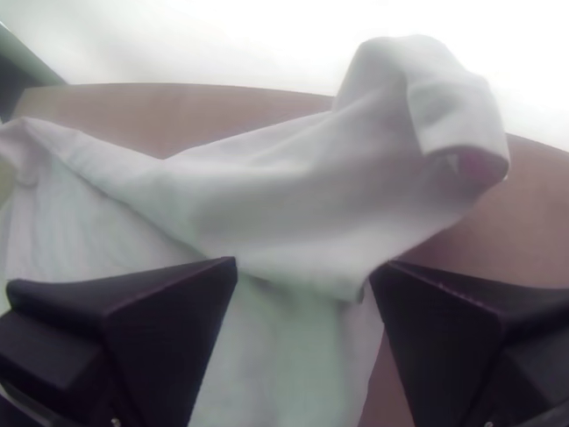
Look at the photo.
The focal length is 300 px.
Question: Quick check: how far is point x=364, y=409 from point x=550, y=226 in centimetres?
Answer: 14.1 cm

Question: How big is the depth gap between point x=196, y=176 and point x=485, y=312 in centimetres?
Answer: 11.4 cm

Question: closest to cam between point x=214, y=402 and point x=550, y=226?
Answer: point x=550, y=226

Question: Report the point-to-point distance between point x=491, y=237 and point x=214, y=402. Use centimetres.
Answer: 18.0 cm

Question: I'd like the distance from the camera to point x=218, y=196. Use centimetres.
Answer: 15.2 cm

Question: Is distance camera to point x=491, y=237 smaller than 20 cm? Reply YES or NO.
Answer: YES

Question: What depth would a depth sensor at the camera report for point x=364, y=409 in centimetres?
Answer: 13.2 cm

